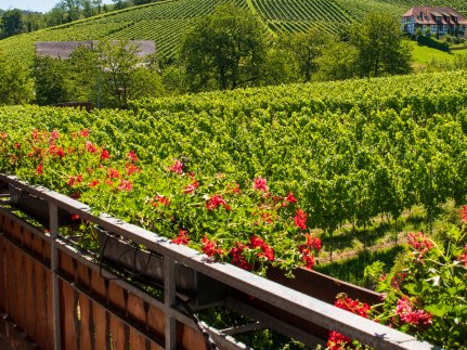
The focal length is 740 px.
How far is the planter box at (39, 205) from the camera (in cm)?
331.8
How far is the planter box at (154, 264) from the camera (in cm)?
218.8
